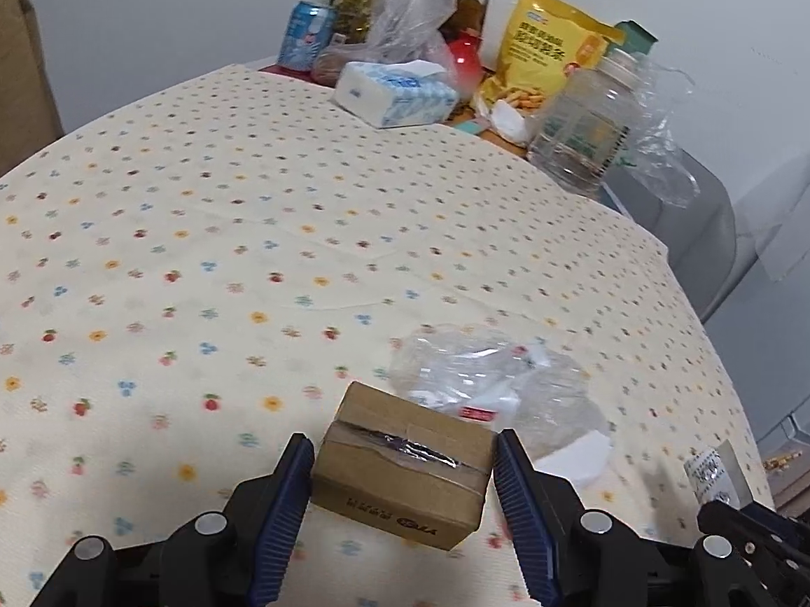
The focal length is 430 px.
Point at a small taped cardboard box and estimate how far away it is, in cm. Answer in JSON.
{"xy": [399, 467], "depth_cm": 10.8}
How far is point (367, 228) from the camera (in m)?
0.294
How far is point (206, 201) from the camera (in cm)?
25.4
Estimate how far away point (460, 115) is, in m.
0.622
